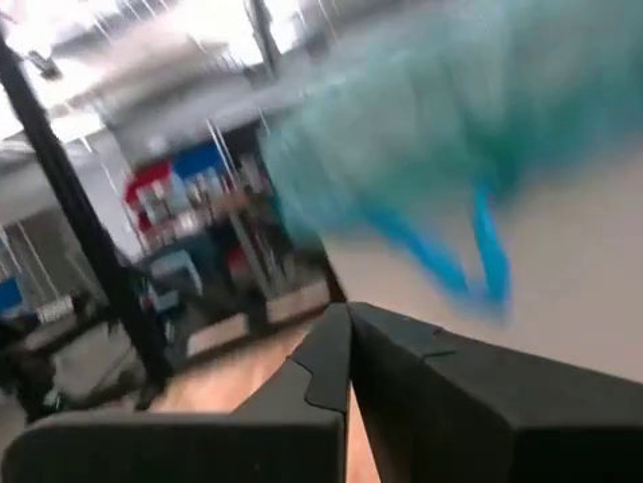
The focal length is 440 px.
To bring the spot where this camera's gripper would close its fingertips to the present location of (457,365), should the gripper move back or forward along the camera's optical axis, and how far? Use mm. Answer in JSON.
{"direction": "back", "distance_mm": 47}

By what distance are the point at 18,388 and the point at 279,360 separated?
48.8 cm

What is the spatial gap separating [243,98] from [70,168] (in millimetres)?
4407

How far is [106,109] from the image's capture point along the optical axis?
15.586 feet

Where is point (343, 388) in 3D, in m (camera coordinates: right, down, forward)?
(0.003, 0.022, 0.064)

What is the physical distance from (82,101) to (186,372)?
4.969 metres

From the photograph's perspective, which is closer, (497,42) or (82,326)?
(497,42)

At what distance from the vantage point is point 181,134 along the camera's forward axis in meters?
4.860

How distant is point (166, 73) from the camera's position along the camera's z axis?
15.434 feet

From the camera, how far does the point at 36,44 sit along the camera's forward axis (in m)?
4.027

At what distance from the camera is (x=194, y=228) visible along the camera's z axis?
2580 mm

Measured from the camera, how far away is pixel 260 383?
627 mm

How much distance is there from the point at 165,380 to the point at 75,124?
16.301ft

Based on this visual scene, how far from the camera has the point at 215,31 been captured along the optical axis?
14.619 ft

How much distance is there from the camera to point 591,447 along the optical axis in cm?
3.6

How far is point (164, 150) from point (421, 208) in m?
5.163

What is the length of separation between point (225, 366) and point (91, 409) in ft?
0.866

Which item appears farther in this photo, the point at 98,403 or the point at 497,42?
the point at 98,403

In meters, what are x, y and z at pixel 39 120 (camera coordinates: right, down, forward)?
(-0.447, -0.192, 0.667)

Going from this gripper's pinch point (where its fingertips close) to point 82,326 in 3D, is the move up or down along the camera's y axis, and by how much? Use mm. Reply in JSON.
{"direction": "down", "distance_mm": 158}

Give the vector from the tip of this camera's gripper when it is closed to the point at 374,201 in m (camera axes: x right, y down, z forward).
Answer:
(0.014, -0.034, 0.056)

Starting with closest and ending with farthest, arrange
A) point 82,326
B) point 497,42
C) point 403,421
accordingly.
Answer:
point 403,421, point 497,42, point 82,326

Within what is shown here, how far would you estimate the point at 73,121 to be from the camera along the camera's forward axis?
476.7cm

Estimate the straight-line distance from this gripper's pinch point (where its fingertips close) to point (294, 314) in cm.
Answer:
66.4

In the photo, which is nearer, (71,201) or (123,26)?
(71,201)

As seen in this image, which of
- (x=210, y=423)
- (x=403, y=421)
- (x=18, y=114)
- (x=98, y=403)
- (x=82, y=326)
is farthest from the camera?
(x=82, y=326)

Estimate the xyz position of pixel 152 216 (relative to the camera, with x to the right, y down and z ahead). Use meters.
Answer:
(-1.042, -0.152, 2.626)
